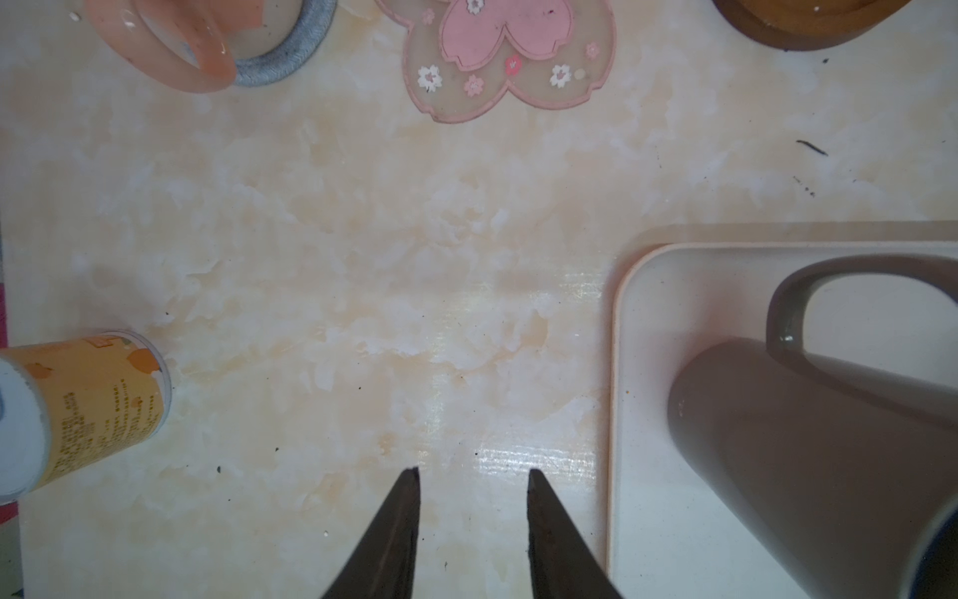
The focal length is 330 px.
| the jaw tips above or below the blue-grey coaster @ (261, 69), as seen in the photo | below |
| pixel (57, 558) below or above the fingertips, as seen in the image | below |
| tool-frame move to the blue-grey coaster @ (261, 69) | 12.7 cm left, 11.0 cm up and 17.4 cm forward |
